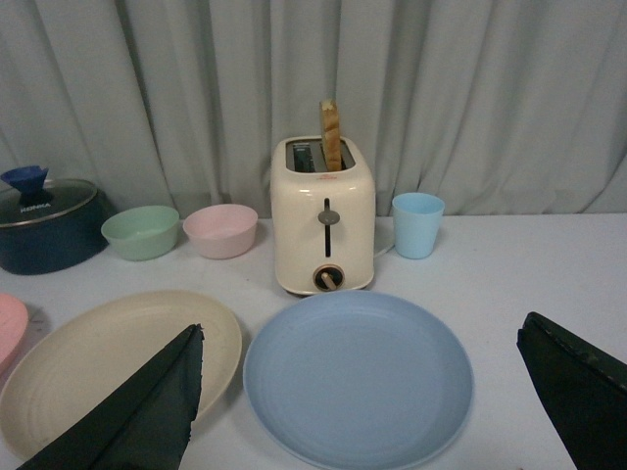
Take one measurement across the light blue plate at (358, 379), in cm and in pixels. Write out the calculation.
Physical size ≈ 21.8 cm
Edges: (244, 380), (472, 380)
Size in the image = 472 - 244 = 228 px
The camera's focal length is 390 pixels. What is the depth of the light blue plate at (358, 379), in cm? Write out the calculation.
Depth = focal length × physical size / size in the image = 390 × 21.8 / 228 = 37.3 cm
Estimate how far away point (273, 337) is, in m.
0.43
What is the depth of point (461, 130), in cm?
61.9
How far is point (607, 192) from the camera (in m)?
0.68
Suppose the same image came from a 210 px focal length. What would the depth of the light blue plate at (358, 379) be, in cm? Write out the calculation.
Depth = focal length × physical size / size in the image = 210 × 21.8 / 228 = 20.1 cm
